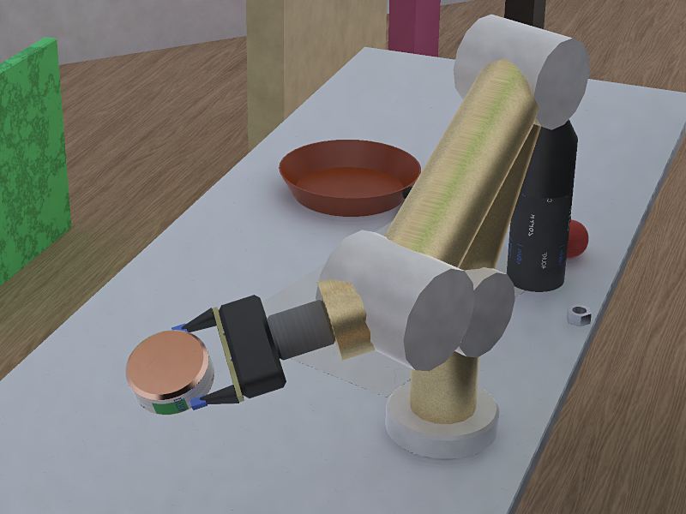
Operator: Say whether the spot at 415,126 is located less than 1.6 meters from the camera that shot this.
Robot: No.
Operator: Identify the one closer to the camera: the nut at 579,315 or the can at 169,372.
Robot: The can.
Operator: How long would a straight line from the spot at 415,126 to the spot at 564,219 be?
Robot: 0.66 meters.
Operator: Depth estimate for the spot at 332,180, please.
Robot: 2.55 meters.
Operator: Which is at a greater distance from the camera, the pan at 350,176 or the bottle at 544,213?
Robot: The pan.
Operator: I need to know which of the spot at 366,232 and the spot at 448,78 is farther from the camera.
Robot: The spot at 448,78.
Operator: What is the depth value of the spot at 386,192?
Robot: 2.51 meters.
